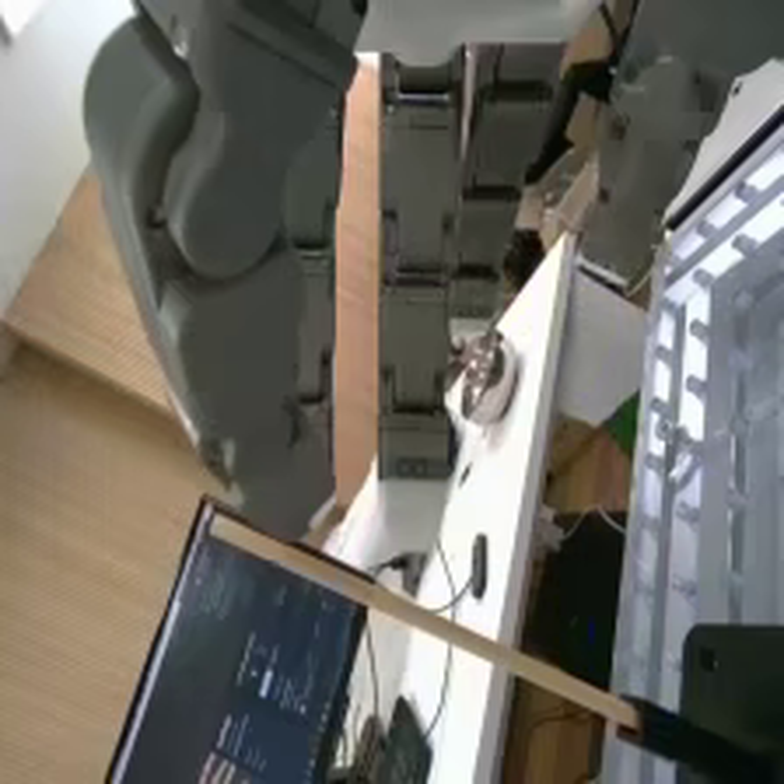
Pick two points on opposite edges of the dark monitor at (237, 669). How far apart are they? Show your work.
Actual size: about 32.6 cm
Edge pixels: (154, 641), (346, 707)
Size in pixels = sqrt((346 - 154)^2 + (707 - 641)^2) = 203 px
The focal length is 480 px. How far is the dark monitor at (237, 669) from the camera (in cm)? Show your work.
Depth = focal length * actual size / size in pixels = 480 * 32.6 / 203 = 77.1 cm
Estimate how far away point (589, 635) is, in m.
0.757
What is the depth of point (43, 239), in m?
2.369
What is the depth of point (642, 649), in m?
0.216
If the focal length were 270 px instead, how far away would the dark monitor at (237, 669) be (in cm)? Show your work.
Depth = focal length * actual size / size in pixels = 270 * 32.6 / 203 = 43.4 cm
